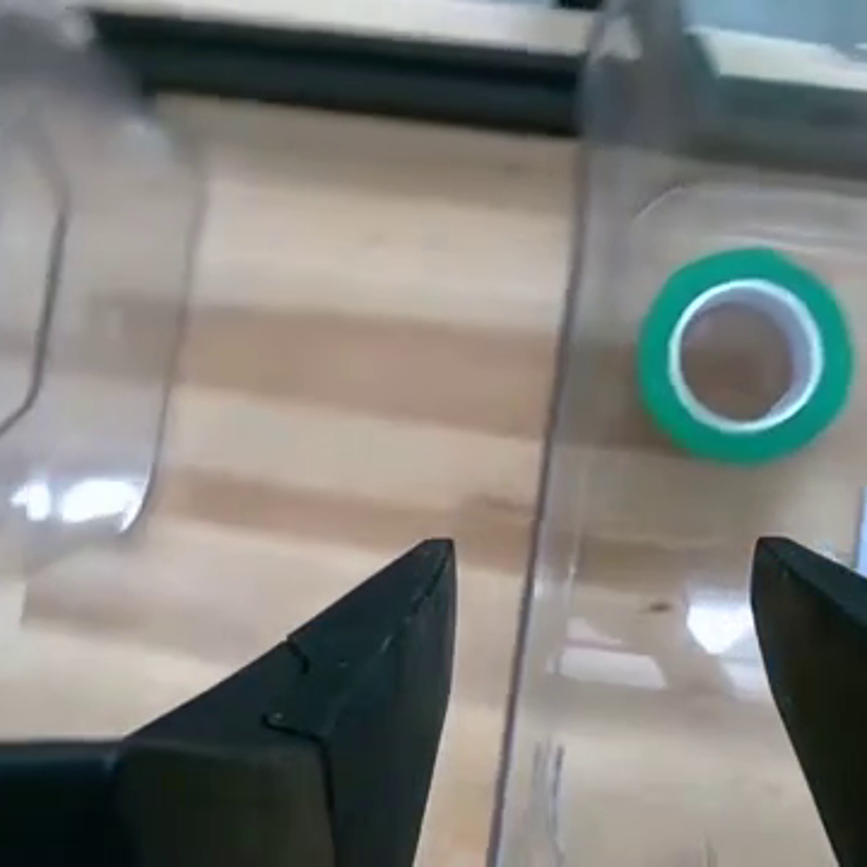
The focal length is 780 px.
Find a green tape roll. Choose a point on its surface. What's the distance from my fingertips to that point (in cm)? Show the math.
Where the fingertips would meet: pixel (616, 567), depth ≈ 10.9 cm
Green tape roll: pixel (755, 278), depth ≈ 22.0 cm
Forward = object depth - fingertip depth = 22.0 - 10.9 = 11.1 cm
Right of the fingertips ≈ 5.0 cm
Down from the fingertips ≈ -6.3 cm
Distance = √(forward² + right² + down²) = √(11.1² + 5.0² + (-6.3)²) = 13.7 cm
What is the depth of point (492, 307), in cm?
25.5
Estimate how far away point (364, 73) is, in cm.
25.0
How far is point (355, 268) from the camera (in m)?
0.26
